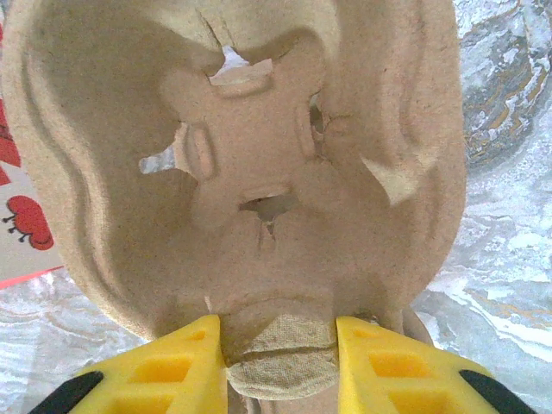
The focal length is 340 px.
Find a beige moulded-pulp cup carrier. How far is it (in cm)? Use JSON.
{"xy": [251, 129], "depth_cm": 11.4}
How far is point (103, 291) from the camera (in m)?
0.089
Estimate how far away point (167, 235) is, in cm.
10.5
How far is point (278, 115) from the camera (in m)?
0.113
